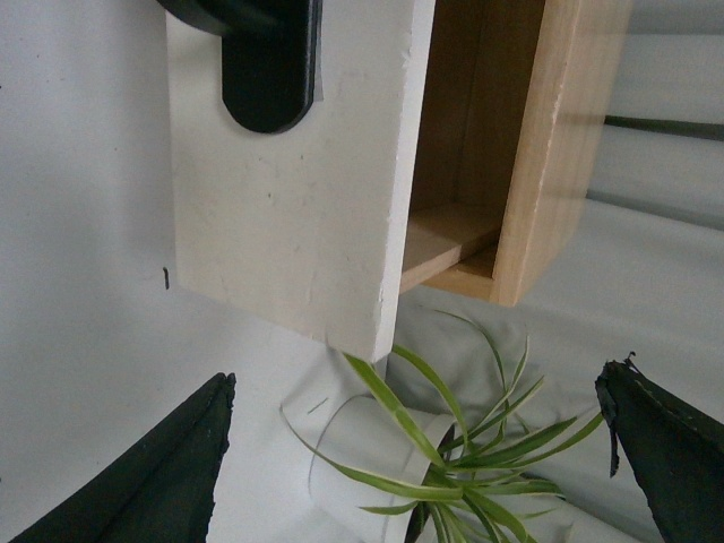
Query: Does the surface at 427,241 or the surface at 85,279 sit farther from the camera?
(1) the surface at 427,241 (2) the surface at 85,279
Result: (2) the surface at 85,279
Query: depth from camera for the surface at 257,139
(1) 2.9in (2) 4.6in
Result: (2) 4.6in
Query: Looking at this photo, would you say the surface at 65,227 is nearer to the camera than the surface at 356,32?
(1) No (2) Yes
Result: (1) No
Query: How far off is the surface at 636,212 from whoever took this picture?
(1) 16.0in (2) 44.9in (3) 26.8in (4) 75.3in
Result: (1) 16.0in
